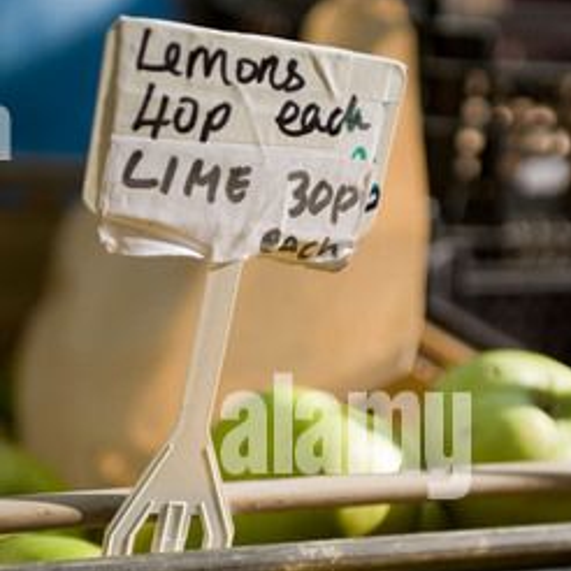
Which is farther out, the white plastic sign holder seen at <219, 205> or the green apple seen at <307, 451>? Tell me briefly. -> I'd go with the green apple.
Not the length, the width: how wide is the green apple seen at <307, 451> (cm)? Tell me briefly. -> About 6.9 cm.
